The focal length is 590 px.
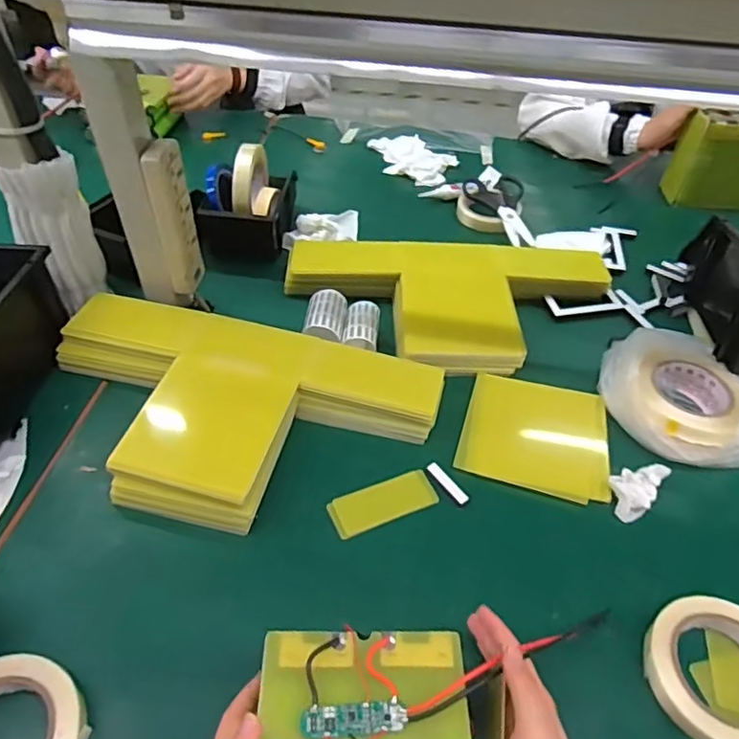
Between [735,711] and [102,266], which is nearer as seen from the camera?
[735,711]

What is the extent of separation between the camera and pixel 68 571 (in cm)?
50.8

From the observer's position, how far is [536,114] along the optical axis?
1.08m

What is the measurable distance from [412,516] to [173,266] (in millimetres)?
391

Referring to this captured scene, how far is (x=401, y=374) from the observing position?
2.065 ft

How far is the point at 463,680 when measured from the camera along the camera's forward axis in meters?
0.39

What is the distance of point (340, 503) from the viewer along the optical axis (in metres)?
0.57

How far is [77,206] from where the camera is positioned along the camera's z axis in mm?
645

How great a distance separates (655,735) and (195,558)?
39.5 centimetres

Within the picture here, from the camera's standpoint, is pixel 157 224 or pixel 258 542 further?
pixel 157 224

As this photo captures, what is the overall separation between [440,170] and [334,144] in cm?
21.9

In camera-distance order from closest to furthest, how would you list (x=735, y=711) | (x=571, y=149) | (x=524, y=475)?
(x=735, y=711)
(x=524, y=475)
(x=571, y=149)

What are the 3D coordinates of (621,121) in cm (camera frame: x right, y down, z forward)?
(42.5, -41.9, 98.4)

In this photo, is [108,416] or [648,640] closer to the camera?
[648,640]

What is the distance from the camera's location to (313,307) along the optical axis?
27.63 inches

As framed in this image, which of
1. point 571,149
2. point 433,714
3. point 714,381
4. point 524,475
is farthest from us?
point 571,149

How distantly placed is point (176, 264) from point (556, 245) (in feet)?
1.76

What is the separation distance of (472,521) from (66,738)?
357 millimetres

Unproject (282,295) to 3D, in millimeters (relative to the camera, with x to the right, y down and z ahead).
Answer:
(-116, -101, 788)

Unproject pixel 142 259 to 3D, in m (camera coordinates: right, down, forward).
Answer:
(-0.262, -0.127, 0.678)

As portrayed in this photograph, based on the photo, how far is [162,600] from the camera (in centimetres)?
49.8

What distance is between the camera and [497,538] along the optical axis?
54.5 cm

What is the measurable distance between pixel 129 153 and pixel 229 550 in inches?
15.77
